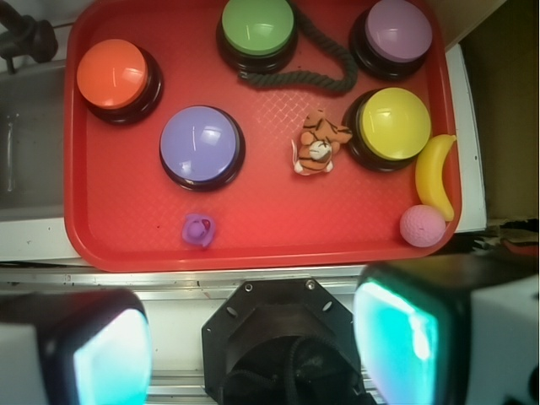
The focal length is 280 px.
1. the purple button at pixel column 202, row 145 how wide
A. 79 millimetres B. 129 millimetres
A
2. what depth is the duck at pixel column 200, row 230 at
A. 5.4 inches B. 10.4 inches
B
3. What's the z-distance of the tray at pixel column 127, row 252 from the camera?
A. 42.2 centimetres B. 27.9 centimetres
B
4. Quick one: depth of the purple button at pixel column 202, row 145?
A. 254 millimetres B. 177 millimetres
A
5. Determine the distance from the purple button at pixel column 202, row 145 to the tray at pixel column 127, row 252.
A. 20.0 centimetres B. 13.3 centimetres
B
